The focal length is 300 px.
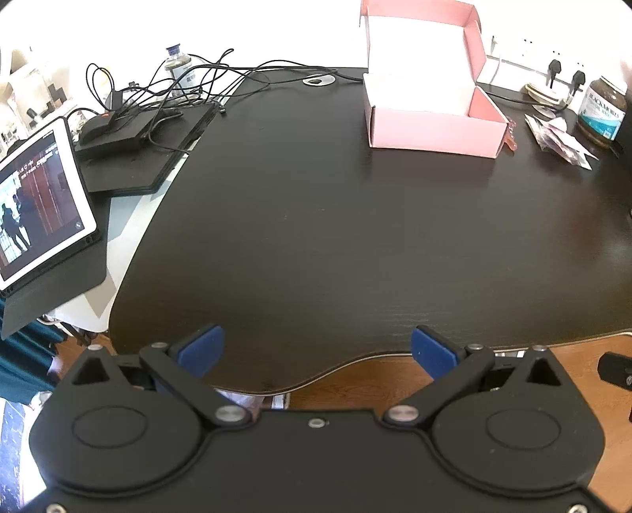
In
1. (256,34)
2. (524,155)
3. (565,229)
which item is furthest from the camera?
(256,34)

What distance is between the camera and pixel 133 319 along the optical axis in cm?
22.6

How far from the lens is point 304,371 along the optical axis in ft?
0.65

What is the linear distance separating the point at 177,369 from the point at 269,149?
32.3 centimetres

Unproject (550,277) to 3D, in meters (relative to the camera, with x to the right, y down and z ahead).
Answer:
(0.229, 0.019, 0.221)

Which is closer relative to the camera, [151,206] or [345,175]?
[345,175]

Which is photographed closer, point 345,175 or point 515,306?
point 515,306

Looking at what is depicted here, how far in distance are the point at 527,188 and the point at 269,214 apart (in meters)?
0.31

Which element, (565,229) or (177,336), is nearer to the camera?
(177,336)

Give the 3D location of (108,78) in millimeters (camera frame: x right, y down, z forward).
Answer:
(-463, -401, 442)

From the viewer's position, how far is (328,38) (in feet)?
1.59

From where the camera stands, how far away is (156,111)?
0.42 meters

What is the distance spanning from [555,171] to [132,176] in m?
0.61

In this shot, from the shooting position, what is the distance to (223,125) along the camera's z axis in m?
0.40

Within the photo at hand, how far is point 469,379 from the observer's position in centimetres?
7.0

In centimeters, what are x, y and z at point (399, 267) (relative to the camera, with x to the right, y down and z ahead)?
(7.0, 0.8, 24.1)

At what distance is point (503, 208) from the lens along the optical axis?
10.73 inches

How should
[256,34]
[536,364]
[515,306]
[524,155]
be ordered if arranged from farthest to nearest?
[256,34] → [524,155] → [515,306] → [536,364]

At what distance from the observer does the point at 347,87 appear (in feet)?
1.49

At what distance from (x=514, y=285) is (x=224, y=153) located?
364 mm

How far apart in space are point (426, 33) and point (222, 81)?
0.43m

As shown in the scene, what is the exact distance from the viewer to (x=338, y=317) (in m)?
0.22

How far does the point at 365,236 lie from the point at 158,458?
0.24 m
